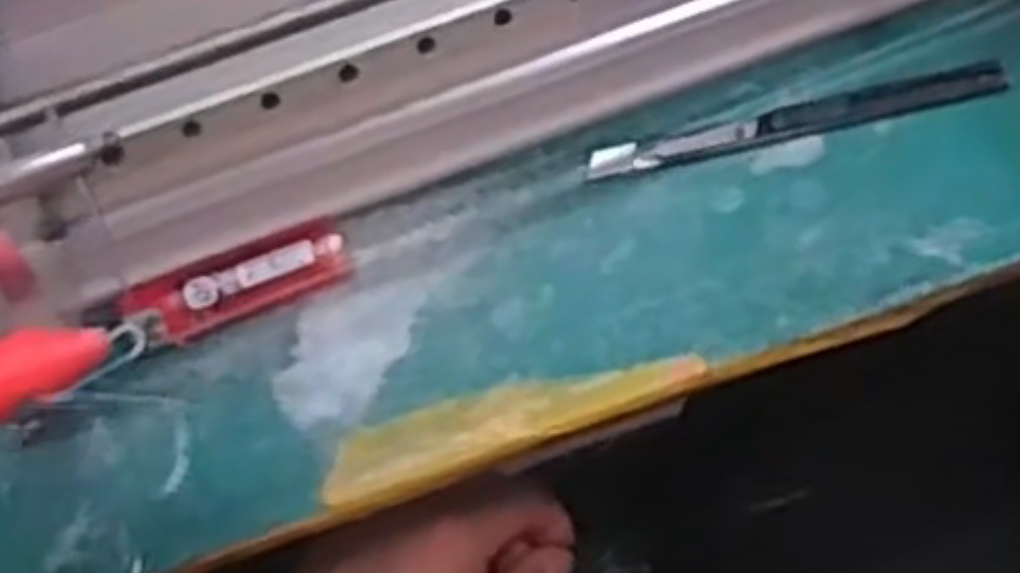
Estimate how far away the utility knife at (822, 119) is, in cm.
53.8
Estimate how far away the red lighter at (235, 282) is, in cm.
51.1
